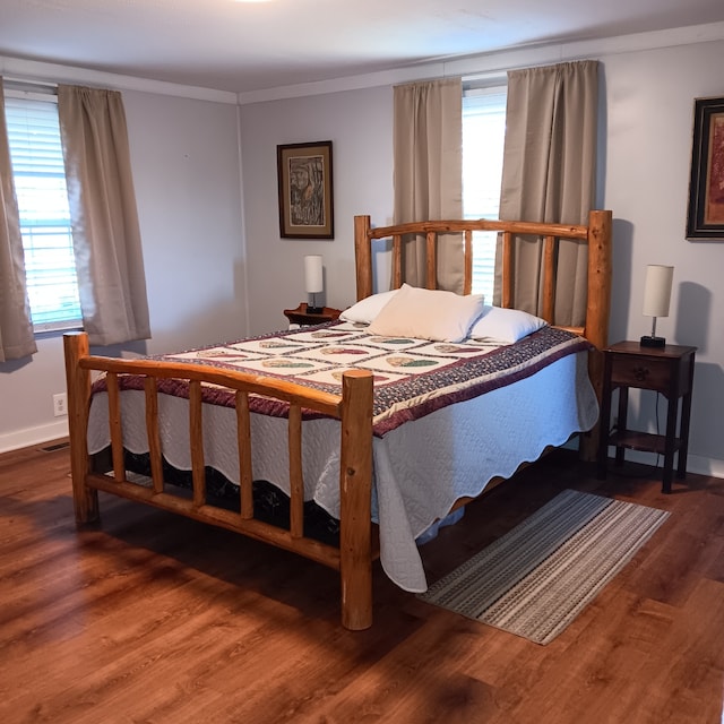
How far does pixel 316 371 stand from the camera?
3.06 meters

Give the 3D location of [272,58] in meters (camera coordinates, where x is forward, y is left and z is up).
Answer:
(4.20, 0.50, 1.69)

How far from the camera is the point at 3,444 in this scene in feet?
14.1

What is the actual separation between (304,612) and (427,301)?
1986 millimetres

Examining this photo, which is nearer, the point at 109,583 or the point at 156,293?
the point at 109,583

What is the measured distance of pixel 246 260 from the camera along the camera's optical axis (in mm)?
5637

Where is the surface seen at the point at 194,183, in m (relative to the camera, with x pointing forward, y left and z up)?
(5.20, 1.16, 1.23)

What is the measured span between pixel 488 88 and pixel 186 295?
7.98 feet

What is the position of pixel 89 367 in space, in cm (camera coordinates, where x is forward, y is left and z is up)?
(312, 113, -2)

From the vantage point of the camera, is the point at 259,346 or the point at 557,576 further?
the point at 259,346

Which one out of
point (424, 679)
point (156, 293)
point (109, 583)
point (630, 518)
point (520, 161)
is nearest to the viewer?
point (424, 679)

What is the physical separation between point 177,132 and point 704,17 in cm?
323

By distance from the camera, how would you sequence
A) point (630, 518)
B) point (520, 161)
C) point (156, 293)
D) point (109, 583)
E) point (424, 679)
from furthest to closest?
1. point (156, 293)
2. point (520, 161)
3. point (630, 518)
4. point (109, 583)
5. point (424, 679)

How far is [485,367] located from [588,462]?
1272mm

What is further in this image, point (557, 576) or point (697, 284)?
point (697, 284)

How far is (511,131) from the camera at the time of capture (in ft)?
13.5

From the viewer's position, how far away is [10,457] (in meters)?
4.21

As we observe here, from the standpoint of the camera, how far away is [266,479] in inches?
105

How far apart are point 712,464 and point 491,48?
2462 mm

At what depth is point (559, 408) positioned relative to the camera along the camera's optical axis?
3.60 meters

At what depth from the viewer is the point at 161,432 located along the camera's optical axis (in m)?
3.00

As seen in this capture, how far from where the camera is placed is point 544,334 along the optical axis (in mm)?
3863

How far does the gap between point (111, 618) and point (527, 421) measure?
1.83 metres
